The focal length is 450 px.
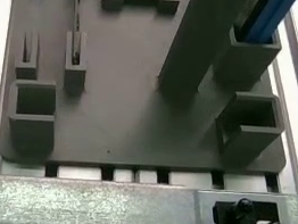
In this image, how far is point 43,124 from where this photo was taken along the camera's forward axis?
0.291 m

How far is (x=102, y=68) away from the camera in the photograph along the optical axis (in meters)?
0.362

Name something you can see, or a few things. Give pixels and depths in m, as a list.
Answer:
- grey fixture tray (139, 131): 0.340 m

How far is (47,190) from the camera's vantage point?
0.128 metres

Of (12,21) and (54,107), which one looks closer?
(54,107)

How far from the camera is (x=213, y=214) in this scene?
136mm

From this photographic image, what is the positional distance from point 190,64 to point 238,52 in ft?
0.136

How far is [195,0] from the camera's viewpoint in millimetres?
283

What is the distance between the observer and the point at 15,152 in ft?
1.025

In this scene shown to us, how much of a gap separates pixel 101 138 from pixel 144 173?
1.61 inches

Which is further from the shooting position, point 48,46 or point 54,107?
point 48,46

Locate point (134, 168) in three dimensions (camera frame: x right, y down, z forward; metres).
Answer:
(-0.011, 0.042, 0.329)

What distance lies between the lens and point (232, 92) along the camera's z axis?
373 mm

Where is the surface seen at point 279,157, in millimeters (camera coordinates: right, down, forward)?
(94, 34, 350)

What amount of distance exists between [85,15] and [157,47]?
67 millimetres

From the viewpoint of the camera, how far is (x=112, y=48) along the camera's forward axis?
14.69 inches

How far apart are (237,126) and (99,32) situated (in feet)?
0.444

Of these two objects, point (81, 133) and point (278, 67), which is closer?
point (81, 133)
